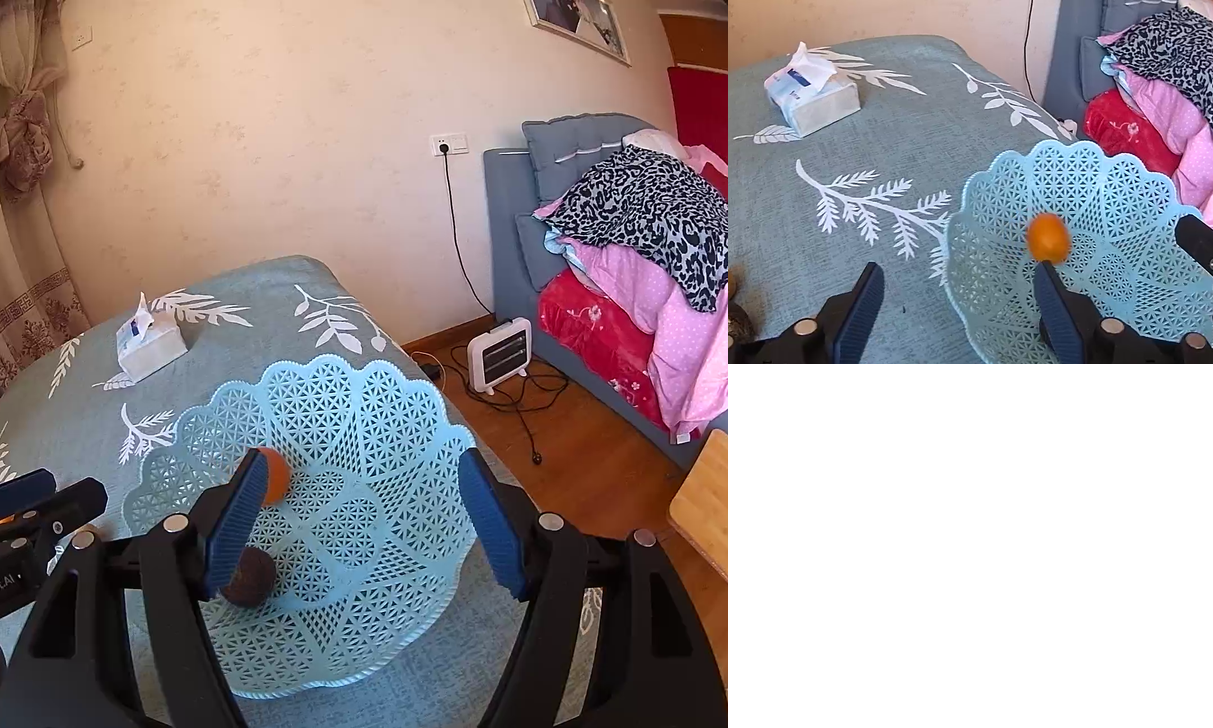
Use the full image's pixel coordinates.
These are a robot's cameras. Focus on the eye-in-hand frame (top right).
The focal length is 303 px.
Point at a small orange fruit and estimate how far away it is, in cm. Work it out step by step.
Position in the image: (1048, 237)
Edge pixels: (1025, 238), (1070, 238)
Apparent size = 1070 - 1025 = 45 px
True size: about 3.5 cm
Distance from the camera = focal length * true size / apparent size = 303 * 3.5 / 45 = 23.6 cm
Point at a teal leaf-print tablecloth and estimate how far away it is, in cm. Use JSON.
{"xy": [790, 233], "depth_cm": 23.3}
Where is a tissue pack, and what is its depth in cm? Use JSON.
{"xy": [812, 101], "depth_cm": 30.9}
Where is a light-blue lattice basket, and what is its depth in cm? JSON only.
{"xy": [1134, 208], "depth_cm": 24.0}
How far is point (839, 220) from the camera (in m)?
0.249
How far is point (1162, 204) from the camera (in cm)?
22.5
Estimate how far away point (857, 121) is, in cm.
34.7
